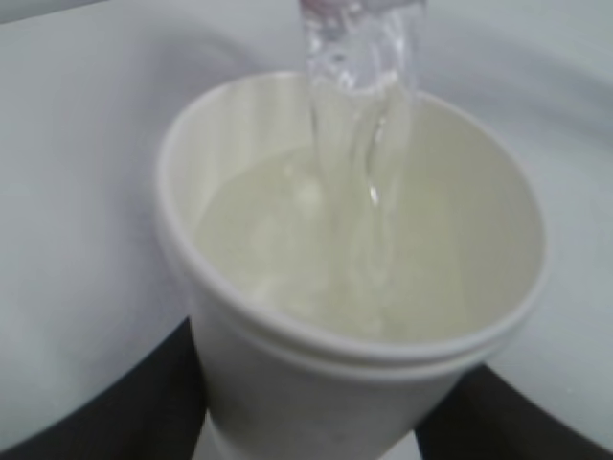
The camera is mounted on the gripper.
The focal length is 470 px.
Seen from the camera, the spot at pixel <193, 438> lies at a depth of 10.3 cm.
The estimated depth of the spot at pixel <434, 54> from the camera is 42.2 cm.
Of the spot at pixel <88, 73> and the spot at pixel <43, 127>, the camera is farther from the spot at pixel <88, 73>.
